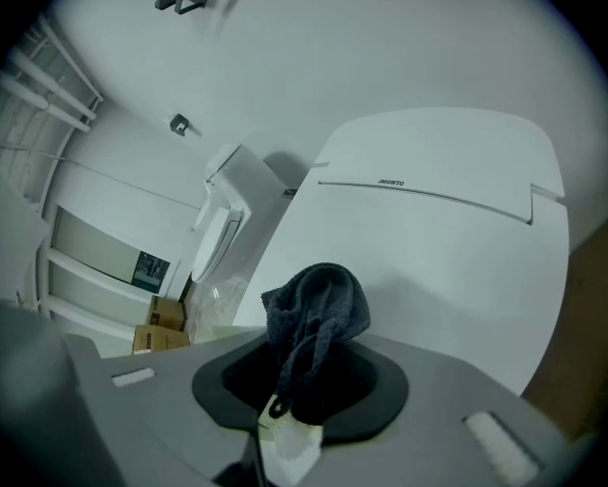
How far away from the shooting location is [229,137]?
85.7cm

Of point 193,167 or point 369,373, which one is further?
point 193,167

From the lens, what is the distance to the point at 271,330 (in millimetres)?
76

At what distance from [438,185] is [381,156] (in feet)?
0.328

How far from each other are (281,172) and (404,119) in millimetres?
894

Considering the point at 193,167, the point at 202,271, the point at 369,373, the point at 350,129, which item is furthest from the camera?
the point at 193,167

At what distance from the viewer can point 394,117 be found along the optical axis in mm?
212

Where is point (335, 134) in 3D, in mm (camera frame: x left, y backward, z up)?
(-72, -311, 252)

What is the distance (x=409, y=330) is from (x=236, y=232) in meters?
0.735

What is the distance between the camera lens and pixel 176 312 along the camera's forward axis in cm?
174.8

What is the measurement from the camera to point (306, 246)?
0.768 ft

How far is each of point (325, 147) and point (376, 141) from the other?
0.125 metres

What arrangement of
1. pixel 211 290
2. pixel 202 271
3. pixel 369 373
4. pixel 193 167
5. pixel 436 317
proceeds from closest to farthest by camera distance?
pixel 369 373 < pixel 436 317 < pixel 202 271 < pixel 211 290 < pixel 193 167

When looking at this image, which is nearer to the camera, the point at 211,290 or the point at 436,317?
the point at 436,317

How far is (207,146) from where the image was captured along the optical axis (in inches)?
45.81

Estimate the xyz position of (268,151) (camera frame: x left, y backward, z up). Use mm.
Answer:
(205, -824, 543)

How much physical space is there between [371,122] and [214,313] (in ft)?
5.720

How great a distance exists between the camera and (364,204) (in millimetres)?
195

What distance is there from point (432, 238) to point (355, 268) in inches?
3.42

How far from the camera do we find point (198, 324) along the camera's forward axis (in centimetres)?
145.5

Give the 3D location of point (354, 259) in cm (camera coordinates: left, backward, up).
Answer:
(-5.9, -17.5, -1.9)

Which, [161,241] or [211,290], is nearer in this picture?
[211,290]

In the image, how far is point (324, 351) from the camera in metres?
0.067
